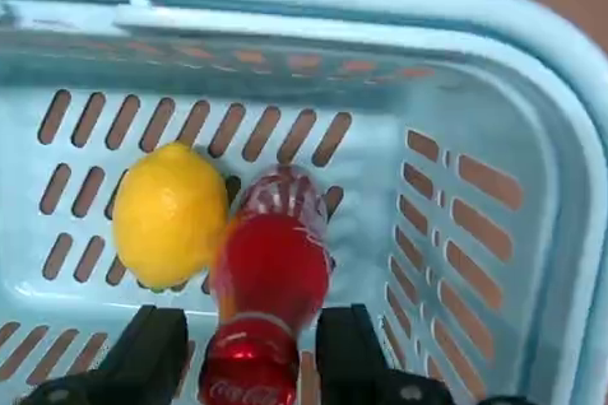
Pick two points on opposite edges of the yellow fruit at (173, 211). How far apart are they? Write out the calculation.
Actual span ≈ 7.3 cm
Edges: (123, 262), (215, 170)
Span in pixels = sqrt((215 - 123)^2 + (262 - 170)^2) = 130 px
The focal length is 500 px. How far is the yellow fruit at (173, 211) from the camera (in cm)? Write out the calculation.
Distance from the camera = focal length * actual span / span in pixels = 500 * 7.3 / 130 = 28.1 cm
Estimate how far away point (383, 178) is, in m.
0.31
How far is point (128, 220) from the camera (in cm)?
26.4
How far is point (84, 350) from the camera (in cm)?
29.9
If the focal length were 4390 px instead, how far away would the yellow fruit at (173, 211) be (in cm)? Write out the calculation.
Distance from the camera = focal length * actual span / span in pixels = 4390 * 7.3 / 130 = 246.5 cm
